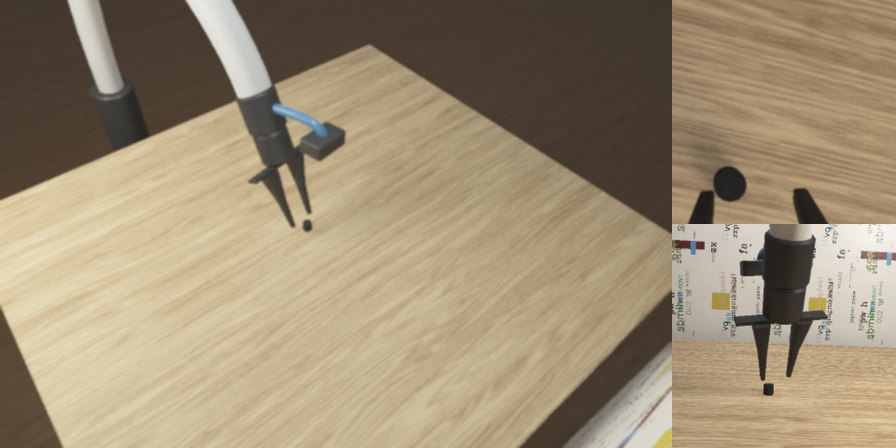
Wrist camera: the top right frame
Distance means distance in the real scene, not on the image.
As the crow flies, the point at (890, 30) to the point at (869, 181) is 8.7 centimetres.
From the lens, the point at (863, 189) is about 19.5 centimetres away.
The cap at (729, 184) sits 16.2 centimetres from the camera.
The distance between the lens and the point at (683, 23) is 17.8 centimetres.
The direct distance between the cap at (729, 184) and the point at (683, 23) works out to 8.9 centimetres.
The 3D distance between the point at (854, 147) and the point at (778, 57) comes to 6.6 centimetres.
